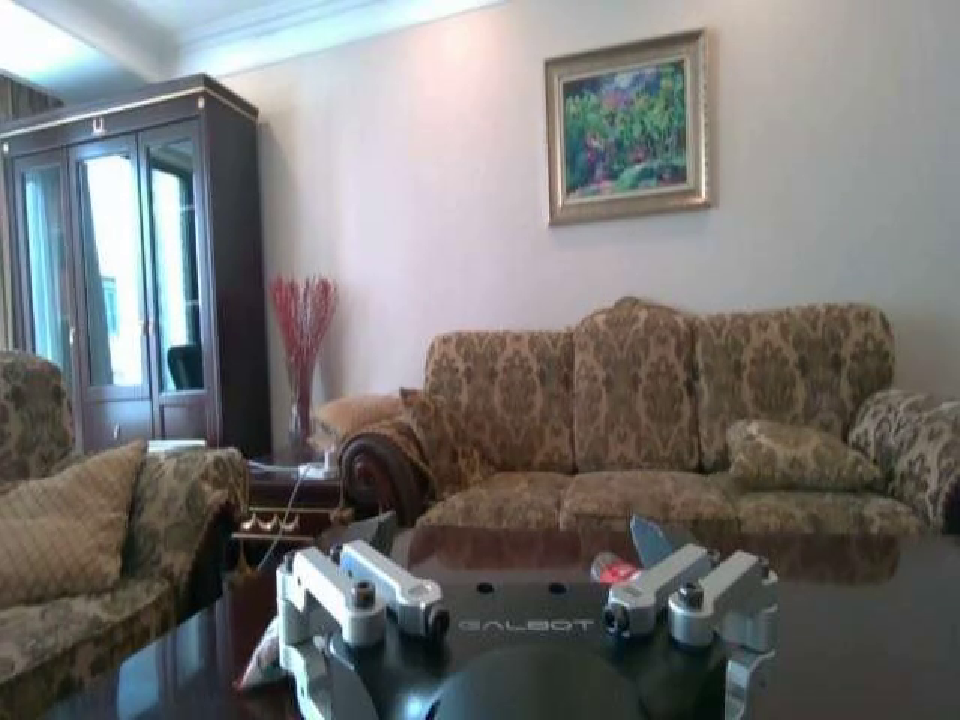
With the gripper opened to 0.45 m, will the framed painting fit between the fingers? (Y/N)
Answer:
N
